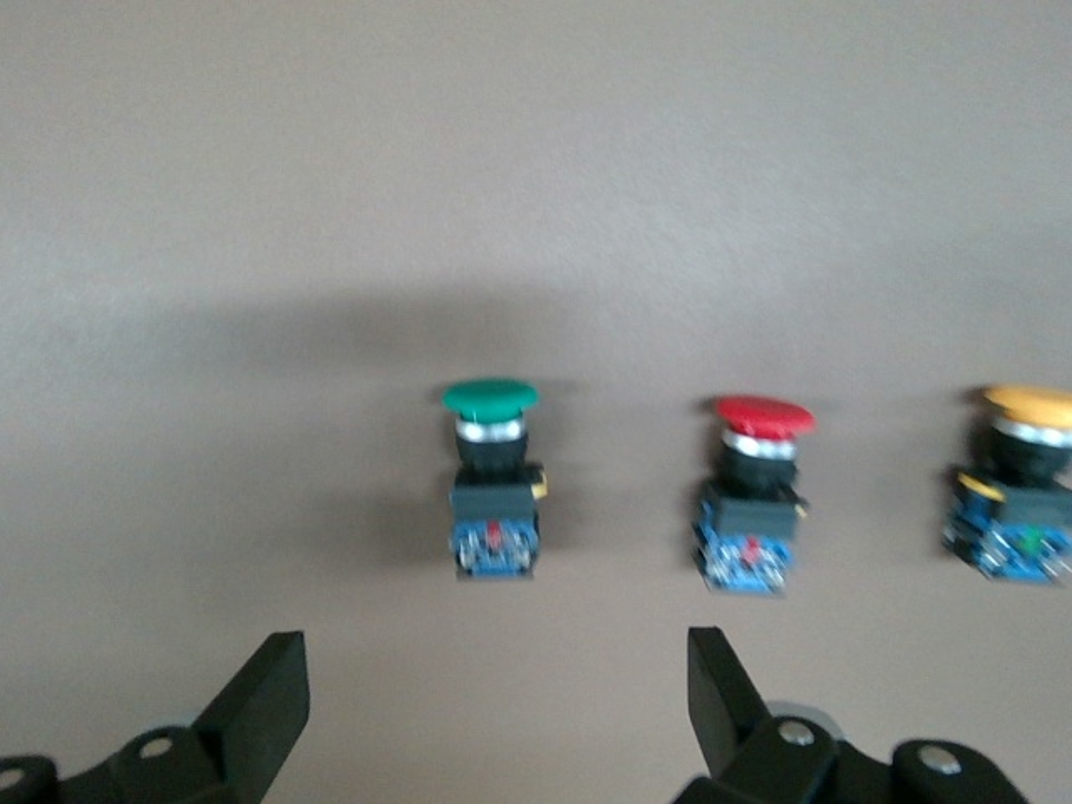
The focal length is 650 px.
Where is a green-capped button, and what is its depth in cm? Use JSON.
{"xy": [493, 401], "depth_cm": 24.6}
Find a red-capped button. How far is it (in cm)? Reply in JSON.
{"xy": [761, 417], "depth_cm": 25.0}
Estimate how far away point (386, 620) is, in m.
0.295
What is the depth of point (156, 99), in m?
0.251
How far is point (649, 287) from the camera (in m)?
0.267
